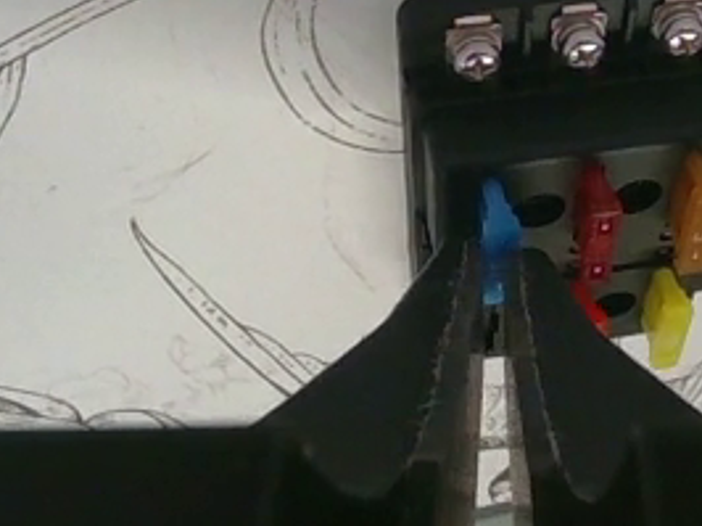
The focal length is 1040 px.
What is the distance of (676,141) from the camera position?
0.460 ft

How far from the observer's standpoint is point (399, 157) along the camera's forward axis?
0.559 ft

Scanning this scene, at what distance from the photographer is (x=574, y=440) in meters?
0.08

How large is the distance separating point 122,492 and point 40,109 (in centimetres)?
12.5

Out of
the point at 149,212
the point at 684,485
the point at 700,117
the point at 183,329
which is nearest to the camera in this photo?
the point at 684,485

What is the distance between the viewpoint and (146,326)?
202 millimetres

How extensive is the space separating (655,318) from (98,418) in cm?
12.1

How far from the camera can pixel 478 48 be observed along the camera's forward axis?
0.14m

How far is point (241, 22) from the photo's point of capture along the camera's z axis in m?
0.14

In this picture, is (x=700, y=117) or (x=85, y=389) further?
(x=85, y=389)

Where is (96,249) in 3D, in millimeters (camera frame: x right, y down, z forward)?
(-42, -3, 181)

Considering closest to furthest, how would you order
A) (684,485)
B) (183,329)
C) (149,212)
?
(684,485), (149,212), (183,329)

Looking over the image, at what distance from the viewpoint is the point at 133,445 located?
0.04 m

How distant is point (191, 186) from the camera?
0.559 feet

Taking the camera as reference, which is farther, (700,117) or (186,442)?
(700,117)

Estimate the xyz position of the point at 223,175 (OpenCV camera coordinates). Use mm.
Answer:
(-20, -14, 169)

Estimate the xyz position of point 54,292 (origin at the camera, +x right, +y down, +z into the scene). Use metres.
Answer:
(-0.051, 0.004, 0.190)

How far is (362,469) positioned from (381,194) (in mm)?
108

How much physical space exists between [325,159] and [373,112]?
0.01m

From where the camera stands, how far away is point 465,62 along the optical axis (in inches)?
5.48

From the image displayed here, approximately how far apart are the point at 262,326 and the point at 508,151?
82mm

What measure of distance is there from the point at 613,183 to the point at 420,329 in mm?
52

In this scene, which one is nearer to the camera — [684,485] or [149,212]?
[684,485]
